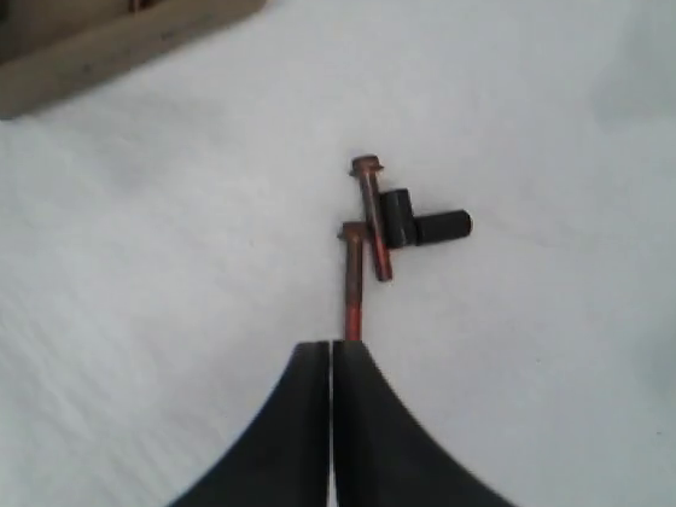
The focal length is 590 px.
Tell which is farther away: the black cylindrical sleeve seen at 423,222 or the spot at pixel 647,188.
The spot at pixel 647,188.
Given the spot at pixel 567,425 and the spot at pixel 79,368, return the one farther from the camera.
The spot at pixel 567,425.
Which is farther from the spot the photo was taken from, the spot at pixel 10,33 or the spot at pixel 384,17?
The spot at pixel 384,17.
Can you tell how far the spot at pixel 179,47 is from the camera? Answer in centimeters.
29.9 centimeters.
What distance is the spot at pixel 9,191 from the camera at? Answer in centimeters.
26.9 centimeters.
need distance the black cylindrical sleeve seen at 423,222 to the spot at pixel 384,17
Answer in centimeters.
12.2 centimeters.
